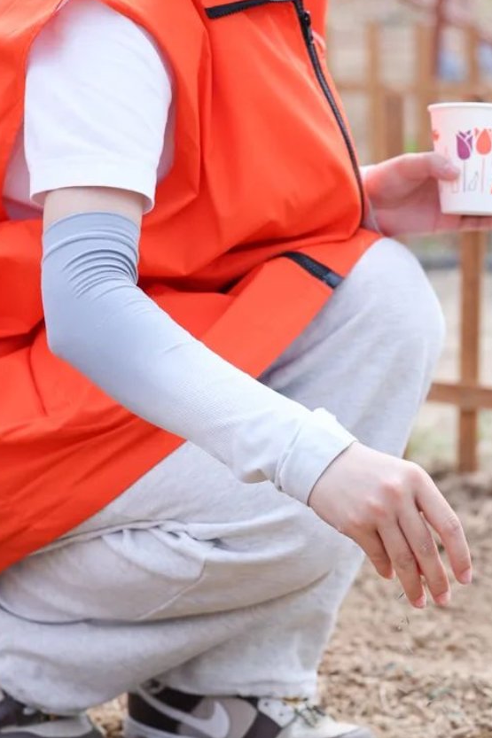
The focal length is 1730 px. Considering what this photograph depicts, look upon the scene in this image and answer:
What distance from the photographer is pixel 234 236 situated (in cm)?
190

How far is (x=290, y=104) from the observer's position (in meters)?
1.85

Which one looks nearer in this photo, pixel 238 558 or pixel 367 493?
pixel 367 493

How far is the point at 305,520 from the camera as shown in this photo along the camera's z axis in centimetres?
188

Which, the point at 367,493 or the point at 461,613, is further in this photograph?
the point at 461,613

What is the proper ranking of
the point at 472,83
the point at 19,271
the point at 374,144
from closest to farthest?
the point at 19,271, the point at 374,144, the point at 472,83

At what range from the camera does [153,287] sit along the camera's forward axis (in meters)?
1.91

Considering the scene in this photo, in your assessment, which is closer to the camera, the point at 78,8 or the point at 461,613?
the point at 78,8

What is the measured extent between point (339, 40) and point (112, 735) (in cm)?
995

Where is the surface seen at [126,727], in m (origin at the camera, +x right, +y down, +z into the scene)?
(-0.15, 0.46, 2.23)

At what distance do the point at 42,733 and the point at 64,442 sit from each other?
1.33 feet

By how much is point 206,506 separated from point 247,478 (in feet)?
1.28

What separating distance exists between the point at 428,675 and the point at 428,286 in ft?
2.06

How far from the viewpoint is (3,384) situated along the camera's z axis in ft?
6.20

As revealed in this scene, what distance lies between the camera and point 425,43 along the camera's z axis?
5114mm

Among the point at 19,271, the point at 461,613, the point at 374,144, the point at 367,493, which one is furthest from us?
the point at 374,144

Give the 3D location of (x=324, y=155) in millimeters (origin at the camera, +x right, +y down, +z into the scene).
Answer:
(87, -236, 1898)

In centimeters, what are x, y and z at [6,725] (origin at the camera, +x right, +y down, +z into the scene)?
(-28, 42, 209)

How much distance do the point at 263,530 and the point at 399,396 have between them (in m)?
0.24

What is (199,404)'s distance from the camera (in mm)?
1518

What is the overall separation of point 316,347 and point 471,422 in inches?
53.9

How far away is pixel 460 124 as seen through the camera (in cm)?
202

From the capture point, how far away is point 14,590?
204 cm
